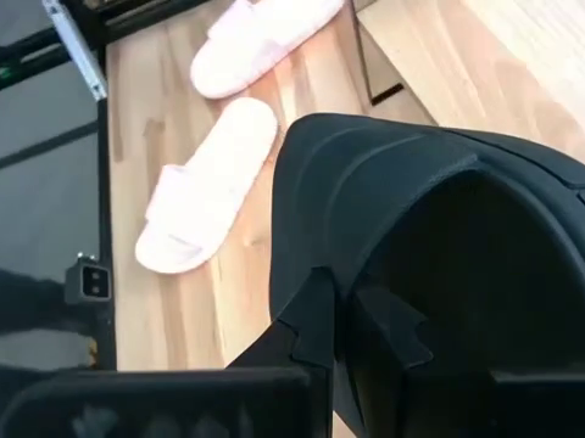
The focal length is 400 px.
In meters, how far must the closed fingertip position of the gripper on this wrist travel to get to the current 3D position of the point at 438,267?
0.044

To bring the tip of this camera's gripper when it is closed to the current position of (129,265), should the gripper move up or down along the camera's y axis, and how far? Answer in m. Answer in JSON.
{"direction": "down", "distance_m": 0.044}

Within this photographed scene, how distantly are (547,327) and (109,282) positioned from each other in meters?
0.517

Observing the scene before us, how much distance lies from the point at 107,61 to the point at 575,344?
74.7cm

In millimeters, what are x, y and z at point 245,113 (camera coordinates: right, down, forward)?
(-59, -134, 509)

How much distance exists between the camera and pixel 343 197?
117mm

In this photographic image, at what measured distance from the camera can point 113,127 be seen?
2.021 feet

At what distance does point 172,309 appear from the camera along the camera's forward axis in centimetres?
49.1

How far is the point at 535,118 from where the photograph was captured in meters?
0.284

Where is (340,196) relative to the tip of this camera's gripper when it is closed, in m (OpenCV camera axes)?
(-0.001, -0.024, 0.010)

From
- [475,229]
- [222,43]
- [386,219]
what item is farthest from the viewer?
[222,43]

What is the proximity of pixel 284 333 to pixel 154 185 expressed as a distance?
52.7cm

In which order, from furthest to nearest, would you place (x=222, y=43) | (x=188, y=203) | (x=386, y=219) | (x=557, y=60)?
(x=222, y=43), (x=188, y=203), (x=557, y=60), (x=386, y=219)

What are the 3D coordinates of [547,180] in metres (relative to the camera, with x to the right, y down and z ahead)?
(0.066, -0.010, 0.098)

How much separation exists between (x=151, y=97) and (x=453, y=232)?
0.583m

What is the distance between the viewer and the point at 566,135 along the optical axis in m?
0.273

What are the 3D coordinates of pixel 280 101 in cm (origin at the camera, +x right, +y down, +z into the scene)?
(-1.5, -15.9, 53.7)

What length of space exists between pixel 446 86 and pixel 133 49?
0.544m

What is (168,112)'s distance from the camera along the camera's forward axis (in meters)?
0.592

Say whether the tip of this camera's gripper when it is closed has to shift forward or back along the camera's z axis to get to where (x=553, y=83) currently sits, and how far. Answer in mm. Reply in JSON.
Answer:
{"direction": "forward", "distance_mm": 178}

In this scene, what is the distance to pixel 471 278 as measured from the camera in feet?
0.411

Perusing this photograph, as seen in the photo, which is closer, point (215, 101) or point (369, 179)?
point (369, 179)

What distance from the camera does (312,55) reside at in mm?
546

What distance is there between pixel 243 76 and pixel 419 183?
0.491 meters

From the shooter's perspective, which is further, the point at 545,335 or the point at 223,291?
the point at 223,291

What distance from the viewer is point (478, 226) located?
0.391 feet

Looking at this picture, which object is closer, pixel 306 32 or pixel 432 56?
pixel 432 56
